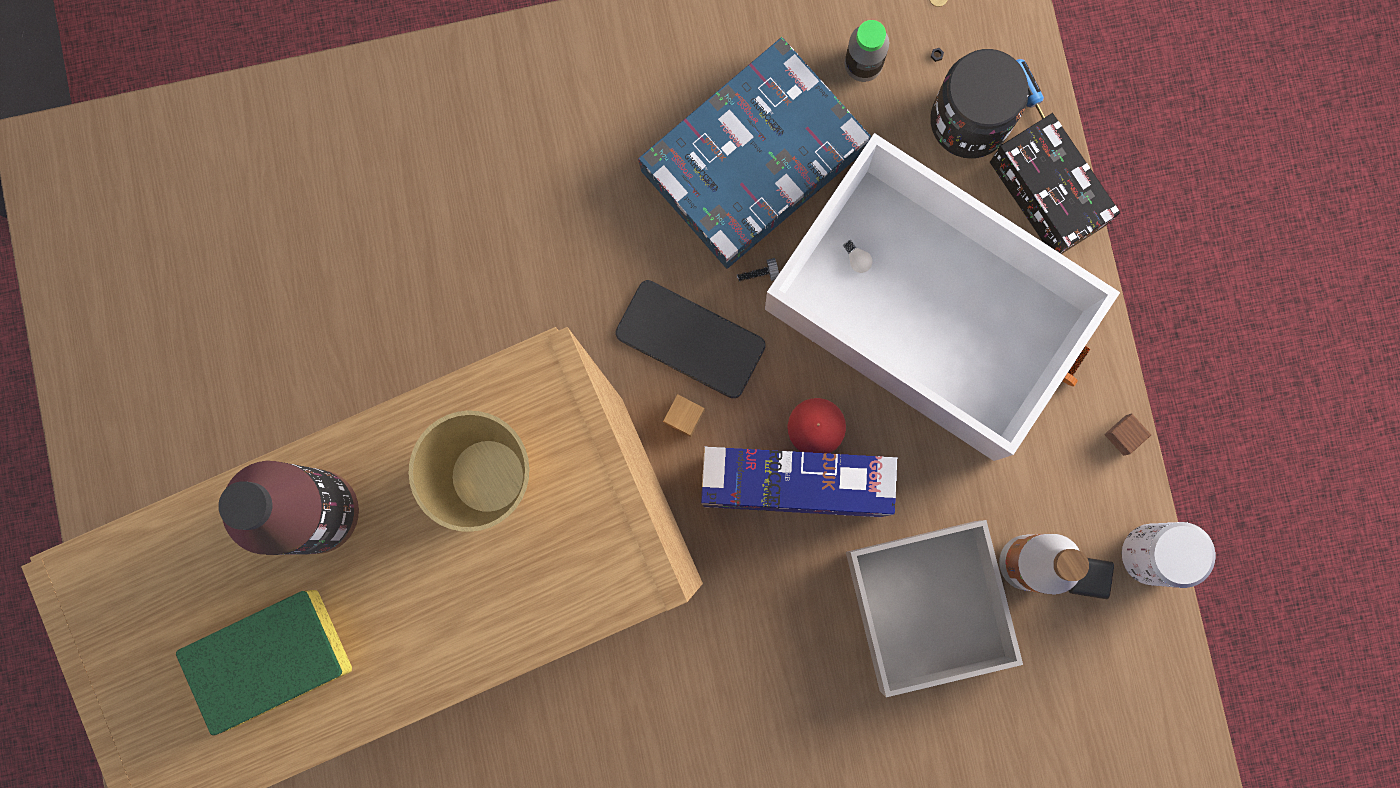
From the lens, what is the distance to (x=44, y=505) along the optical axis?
2.542 m

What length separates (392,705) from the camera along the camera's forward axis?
1.132m

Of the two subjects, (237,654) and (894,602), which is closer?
(237,654)

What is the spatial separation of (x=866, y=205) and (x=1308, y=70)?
120.4cm

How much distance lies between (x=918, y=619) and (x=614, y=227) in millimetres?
543

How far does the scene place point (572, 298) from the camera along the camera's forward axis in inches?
68.34

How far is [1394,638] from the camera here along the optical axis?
247.5cm

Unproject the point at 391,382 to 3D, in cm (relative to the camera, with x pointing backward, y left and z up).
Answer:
(-173.1, 34.1, 1.3)

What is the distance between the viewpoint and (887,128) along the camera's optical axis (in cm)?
174.7

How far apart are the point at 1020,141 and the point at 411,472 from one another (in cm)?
86.9

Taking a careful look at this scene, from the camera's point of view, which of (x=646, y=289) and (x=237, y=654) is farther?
(x=646, y=289)

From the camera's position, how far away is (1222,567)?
2.491 meters

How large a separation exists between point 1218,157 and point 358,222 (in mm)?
1480

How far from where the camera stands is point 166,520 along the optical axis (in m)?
1.149

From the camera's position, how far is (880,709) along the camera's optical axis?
168.5 centimetres

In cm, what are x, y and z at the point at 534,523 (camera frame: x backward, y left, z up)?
(-114.3, 12.1, -9.4)
